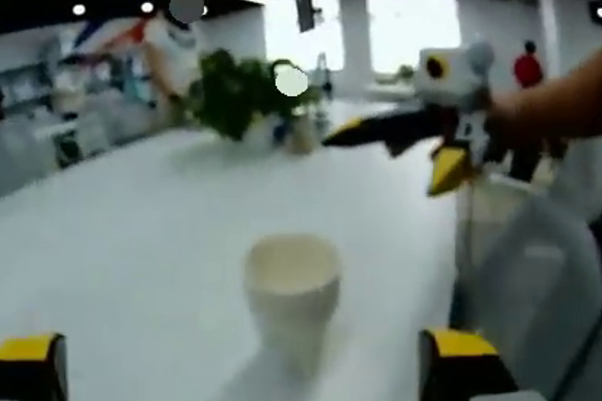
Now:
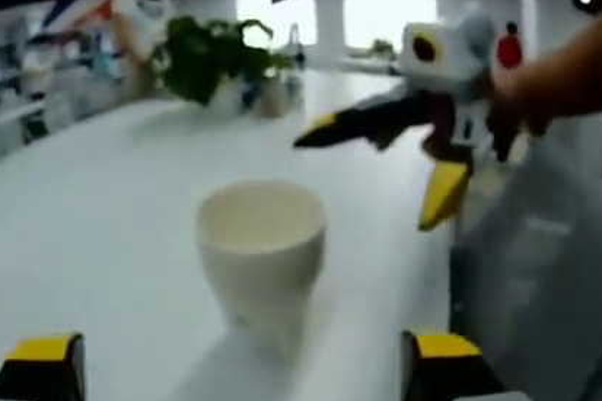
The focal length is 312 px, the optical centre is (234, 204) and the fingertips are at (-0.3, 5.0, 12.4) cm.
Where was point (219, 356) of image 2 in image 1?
[248, 375]
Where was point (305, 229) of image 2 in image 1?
[324, 275]
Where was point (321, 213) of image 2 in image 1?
[337, 261]
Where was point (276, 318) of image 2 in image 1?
[300, 342]
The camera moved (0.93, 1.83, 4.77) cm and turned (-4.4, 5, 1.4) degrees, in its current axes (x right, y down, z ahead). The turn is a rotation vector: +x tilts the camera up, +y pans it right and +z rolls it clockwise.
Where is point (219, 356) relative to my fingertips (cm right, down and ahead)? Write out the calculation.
Match in image 1: (248, 375)
Lens distortion: too large to triangulate
Estimated depth ≈ 21.3 cm
Right of the camera ≈ -1.1 cm
Down from the camera ≈ 11.4 cm
From the fingertips = (right, down, depth) − fingertips = (-1.1, 11.4, 21.3) − (-0.3, 5.0, 12.4) = (-0.8, 6.4, 8.9) cm
Would closing now pinch that exact spot? no
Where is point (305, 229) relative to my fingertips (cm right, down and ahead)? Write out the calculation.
Match in image 1: (324, 275)
Lens distortion: too large to triangulate
Estimated depth ≈ 15.8 cm
Right of the camera = (x − centre x) × depth / focal length = (305 − 234) × 15.8 / 312 = 3.6 cm
Down from the camera = (y − centre y) × depth / focal length = (229 − 204) × 15.8 / 312 = 1.3 cm
From the fingertips = (right, down, depth) − fingertips = (3.6, 1.3, 15.8) − (-0.3, 5.0, 12.4) = (3.9, -3.7, 3.4) cm
Would closing now pinch that exact spot? no
